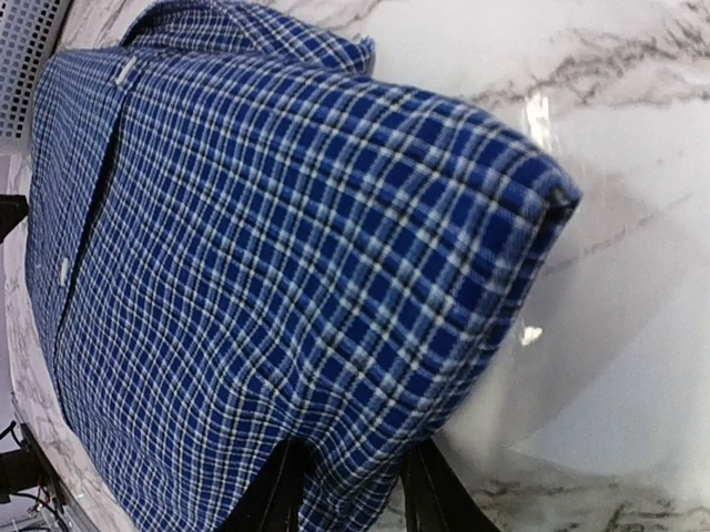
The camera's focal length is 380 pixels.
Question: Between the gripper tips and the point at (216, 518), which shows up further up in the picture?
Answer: the gripper tips

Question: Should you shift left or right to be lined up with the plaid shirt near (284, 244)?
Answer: left

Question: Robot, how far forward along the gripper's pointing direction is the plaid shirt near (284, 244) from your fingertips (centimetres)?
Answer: 2.6 cm

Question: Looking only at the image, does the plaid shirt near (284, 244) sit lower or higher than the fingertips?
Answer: higher

